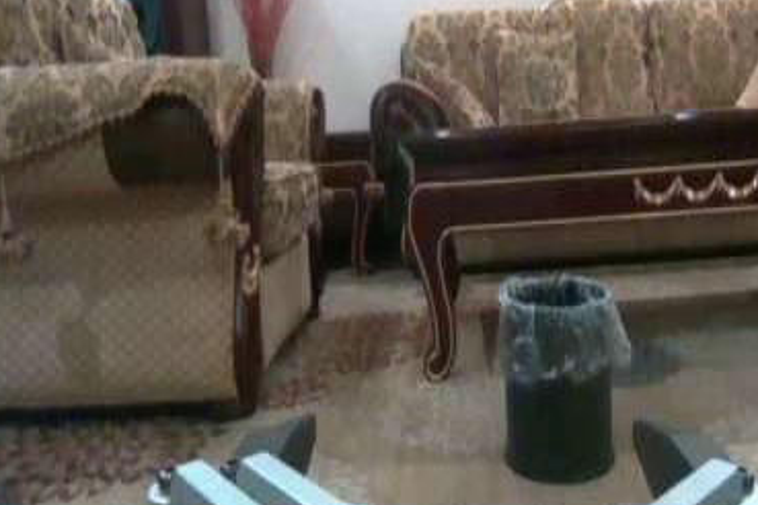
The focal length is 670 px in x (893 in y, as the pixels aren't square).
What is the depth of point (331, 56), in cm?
378.6
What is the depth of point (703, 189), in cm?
175.6
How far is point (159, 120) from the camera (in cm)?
143.9
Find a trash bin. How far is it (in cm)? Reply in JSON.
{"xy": [563, 341], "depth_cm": 123.7}
